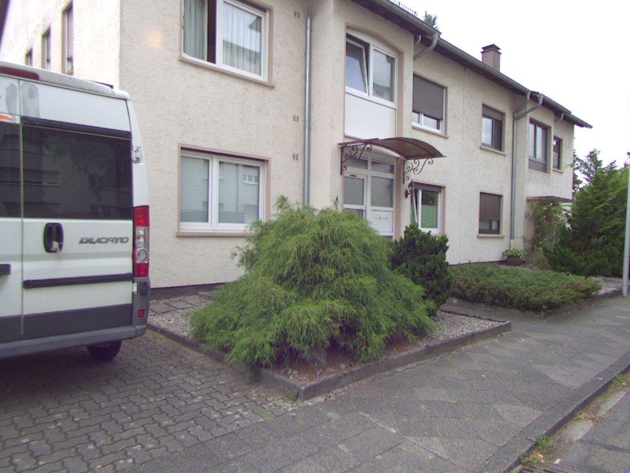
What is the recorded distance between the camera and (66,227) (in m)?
3.36

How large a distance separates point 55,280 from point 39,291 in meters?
0.14

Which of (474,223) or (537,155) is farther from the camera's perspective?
(537,155)

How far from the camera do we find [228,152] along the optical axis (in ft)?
26.1

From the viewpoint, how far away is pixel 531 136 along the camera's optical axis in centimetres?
1640

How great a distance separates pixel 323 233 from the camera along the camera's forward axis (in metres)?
4.59

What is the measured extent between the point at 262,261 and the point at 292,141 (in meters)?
4.63

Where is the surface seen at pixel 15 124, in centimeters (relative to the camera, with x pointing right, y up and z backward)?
(-220, 79, -317)

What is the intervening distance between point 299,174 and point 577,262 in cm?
821

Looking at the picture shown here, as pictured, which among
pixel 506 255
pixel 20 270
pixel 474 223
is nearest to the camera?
pixel 20 270

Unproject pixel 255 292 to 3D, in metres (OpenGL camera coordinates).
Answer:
(-0.59, -0.53, -4.42)

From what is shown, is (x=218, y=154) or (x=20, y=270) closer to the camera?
(x=20, y=270)

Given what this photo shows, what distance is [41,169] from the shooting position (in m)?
3.29

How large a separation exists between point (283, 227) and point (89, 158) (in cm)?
215

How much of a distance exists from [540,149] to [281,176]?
12708 millimetres

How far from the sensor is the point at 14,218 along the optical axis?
3175 mm

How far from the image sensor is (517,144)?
54.0 ft

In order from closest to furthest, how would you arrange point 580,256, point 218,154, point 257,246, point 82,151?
point 82,151, point 257,246, point 218,154, point 580,256

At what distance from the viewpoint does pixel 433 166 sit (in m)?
12.7

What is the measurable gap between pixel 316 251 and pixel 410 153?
6.51m

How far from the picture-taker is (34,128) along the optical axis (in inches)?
128

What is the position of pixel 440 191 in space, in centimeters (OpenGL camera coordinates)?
(363, 124, -1337)

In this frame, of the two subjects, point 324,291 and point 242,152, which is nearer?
point 324,291
